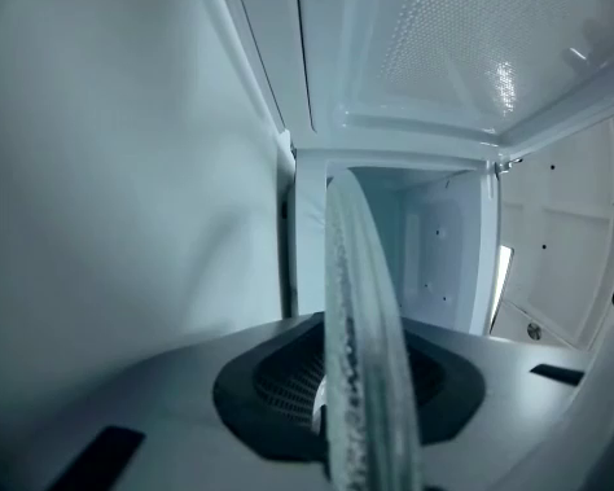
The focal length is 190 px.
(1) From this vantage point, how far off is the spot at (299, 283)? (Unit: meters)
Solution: Approximately 0.191 meters.
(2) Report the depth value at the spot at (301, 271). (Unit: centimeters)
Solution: That's 18.9 centimeters.
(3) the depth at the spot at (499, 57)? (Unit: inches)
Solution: Around 1.5 inches.
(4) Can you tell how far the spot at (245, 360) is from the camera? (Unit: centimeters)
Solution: The depth is 7.1 centimeters.
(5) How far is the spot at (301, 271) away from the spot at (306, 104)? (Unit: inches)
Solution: Around 5.5 inches.
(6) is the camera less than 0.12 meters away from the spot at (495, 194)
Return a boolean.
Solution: false
